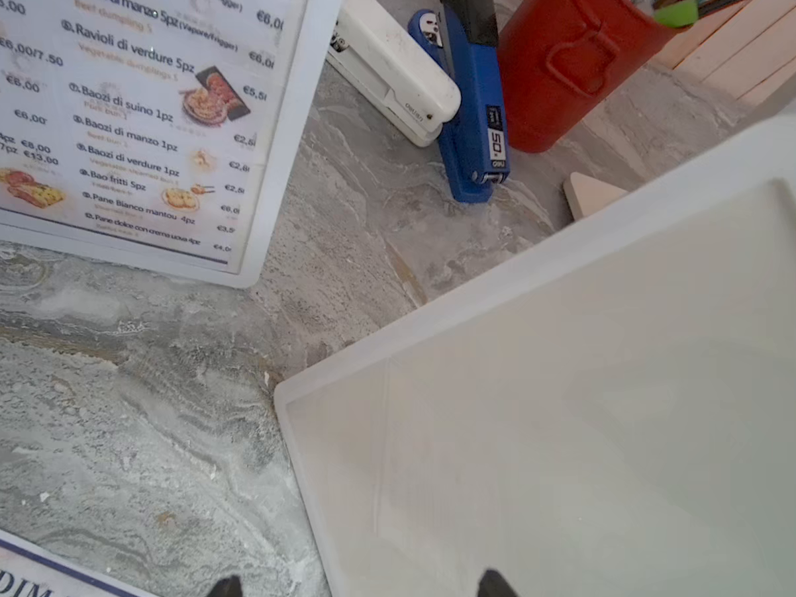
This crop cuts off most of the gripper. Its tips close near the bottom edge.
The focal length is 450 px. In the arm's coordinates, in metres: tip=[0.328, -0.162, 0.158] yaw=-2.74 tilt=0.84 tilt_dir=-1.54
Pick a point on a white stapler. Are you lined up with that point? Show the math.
White stapler: at (377, 56)
Going straight down, the gripper lands at: (252, 532)
Error right in the image ≈ 0.056 m
Error up in the image ≈ 0.267 m
Image right, in the arm's axes = (cos(yaw), sin(yaw)) = (cos(-2.74), sin(-2.74)) = (-0.920, -0.391)
Image up, in the arm's axes = (-sin(yaw), cos(yaw)) = (0.391, -0.920)
Move = error right · image right + error up · image up = 0.056 · (-0.920, -0.391) + 0.267 · (0.391, -0.920) = (0.053, -0.268) m
New position = tip + move = (0.328, -0.162) + (0.053, -0.268) = (0.381, -0.430) m
Length of the move = √(0.053² + (-0.268)²) = 0.273 m
Lined up (within 0.02 m)? 0.273 ≥ 0.02, so no
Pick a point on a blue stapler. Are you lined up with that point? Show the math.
Blue stapler: at (456, 31)
Going straight down, the gripper lands at: (252, 532)
Error right in the image ≈ 0.110 m
Error up in the image ≈ 0.299 m
Image right, in the arm's axes = (cos(yaw), sin(yaw)) = (cos(-2.74), sin(-2.74)) = (-0.920, -0.391)
Image up, in the arm's axes = (-sin(yaw), cos(yaw)) = (0.391, -0.920)
Move = error right · image right + error up · image up = 0.110 · (-0.920, -0.391) + 0.299 · (0.391, -0.920) = (0.016, -0.318) m
New position = tip + move = (0.328, -0.162) + (0.016, -0.318) = (0.344, -0.480) m
Length of the move = √(0.016² + (-0.318)²) = 0.318 m
Lined up (within 0.02 m)? 0.318 ≥ 0.02, so no
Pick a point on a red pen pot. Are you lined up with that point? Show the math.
Red pen pot: at (575, 40)
Going straight down, the gripper lands at: (252, 532)
Error right in the image ≈ 0.167 m
Error up in the image ≈ 0.268 m
Image right, in the arm's axes = (cos(yaw), sin(yaw)) = (cos(-2.74), sin(-2.74)) = (-0.920, -0.391)
Image up, in the arm's axes = (-sin(yaw), cos(yaw)) = (0.391, -0.920)
Move = error right · image right + error up · image up = 0.167 · (-0.920, -0.391) + 0.268 · (0.391, -0.920) = (-0.049, -0.312) m
New position = tip + move = (0.328, -0.162) + (-0.049, -0.312) = (0.279, -0.474) m
Length of the move = √((-0.049)² + (-0.312)²) = 0.316 m
Lined up (within 0.02 m)? 0.316 ≥ 0.02, so no
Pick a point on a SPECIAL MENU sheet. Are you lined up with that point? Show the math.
SPECIAL MENU sheet: at (58, 73)
Going straight down, the gripper lands at: (252, 532)
Error right in the image ≈ -0.089 m
Error up in the image ≈ 0.145 m
Image right, in the arm's axes = (cos(yaw), sin(yaw)) = (cos(-2.74), sin(-2.74)) = (-0.920, -0.391)
Image up, in the arm's axes = (-sin(yaw), cos(yaw)) = (0.391, -0.920)
Move = error right · image right + error up · image up = -0.089 · (-0.920, -0.391) + 0.145 · (0.391, -0.920) = (0.139, -0.099) m
New position = tip + move = (0.328, -0.162) + (0.139, -0.099) = (0.467, -0.261) m
Length of the move = √(0.139² + (-0.099)²) = 0.171 m
Lined up (within 0.02 m)? 0.171 ≥ 0.02, so no
